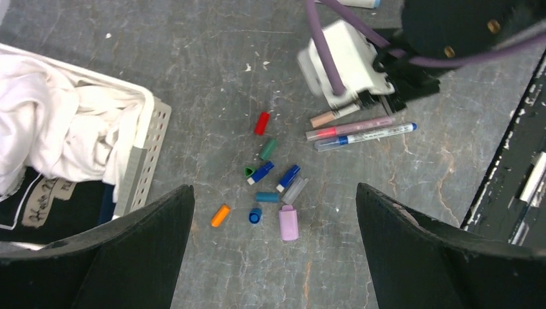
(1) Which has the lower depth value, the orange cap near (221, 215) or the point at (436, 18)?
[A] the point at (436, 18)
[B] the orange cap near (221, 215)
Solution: A
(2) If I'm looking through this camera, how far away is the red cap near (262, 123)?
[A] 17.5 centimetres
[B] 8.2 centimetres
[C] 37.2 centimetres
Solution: C
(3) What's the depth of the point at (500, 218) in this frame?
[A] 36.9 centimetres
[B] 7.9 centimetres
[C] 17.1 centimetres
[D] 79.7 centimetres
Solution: A
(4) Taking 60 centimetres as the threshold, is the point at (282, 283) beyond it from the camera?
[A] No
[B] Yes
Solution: A
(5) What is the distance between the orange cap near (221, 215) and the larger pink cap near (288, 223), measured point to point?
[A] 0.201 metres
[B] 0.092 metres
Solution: B
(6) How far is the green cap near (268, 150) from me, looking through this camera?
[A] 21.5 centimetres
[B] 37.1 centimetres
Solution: B
